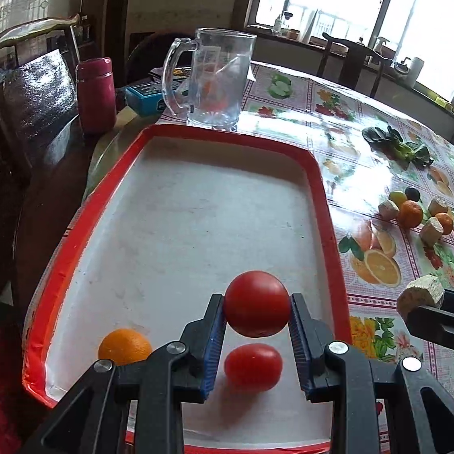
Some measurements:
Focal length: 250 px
**For a two-finger grasp, how wide is the red tomato seen at (255, 300), in meters? Roughly is fine. Digits only.**
0.03

**How far back from the lens is the red-rimmed white tray, in meters? Roughly is fine. Digits only.**
0.23

**the depth at the red tomato seen at (255, 300), in meters? Roughly is fine. Digits only.**
0.10

